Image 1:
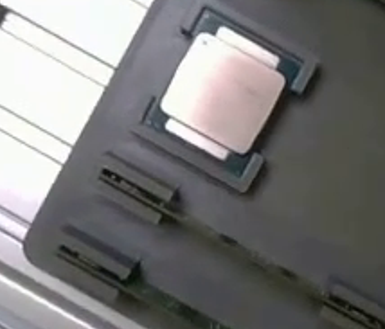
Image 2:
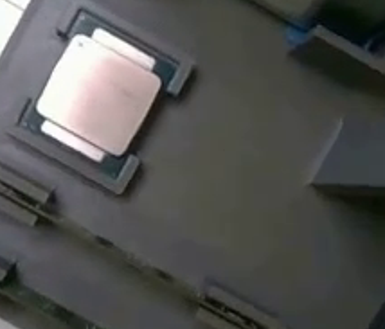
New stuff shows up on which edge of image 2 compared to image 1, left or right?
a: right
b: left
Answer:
a
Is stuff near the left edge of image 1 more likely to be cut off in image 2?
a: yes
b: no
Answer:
a
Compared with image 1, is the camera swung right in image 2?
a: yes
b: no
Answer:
a
